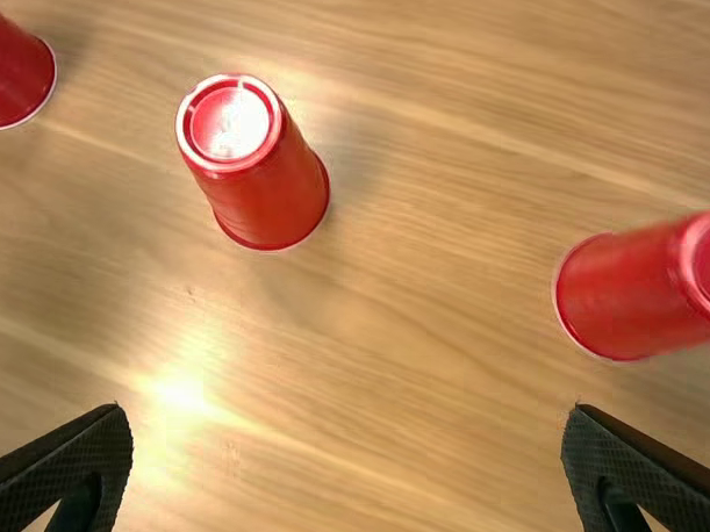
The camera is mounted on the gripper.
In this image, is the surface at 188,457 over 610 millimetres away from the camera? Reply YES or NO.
NO
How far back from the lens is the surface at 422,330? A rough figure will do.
It's roughly 335 millimetres from the lens.
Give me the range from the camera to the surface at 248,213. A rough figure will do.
It's 287 millimetres away.
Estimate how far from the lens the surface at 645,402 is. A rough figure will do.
The camera is 321 millimetres from the surface at 645,402.
